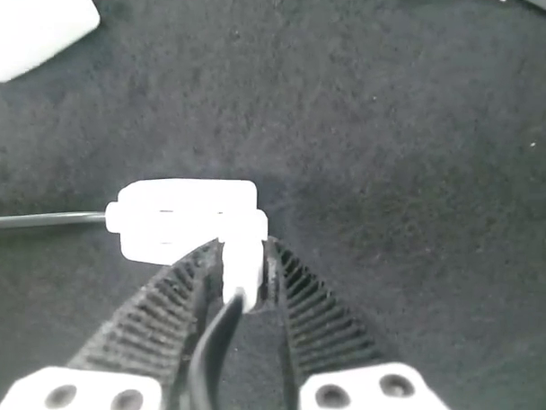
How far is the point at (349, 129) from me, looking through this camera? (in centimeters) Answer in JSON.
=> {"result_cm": 15.4}
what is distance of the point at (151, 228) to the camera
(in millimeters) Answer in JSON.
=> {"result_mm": 136}
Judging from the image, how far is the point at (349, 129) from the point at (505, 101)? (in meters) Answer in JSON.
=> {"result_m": 0.056}
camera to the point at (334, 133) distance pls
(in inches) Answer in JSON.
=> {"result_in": 6.1}
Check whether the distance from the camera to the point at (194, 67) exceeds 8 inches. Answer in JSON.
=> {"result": false}
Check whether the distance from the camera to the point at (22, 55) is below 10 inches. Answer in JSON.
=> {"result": true}
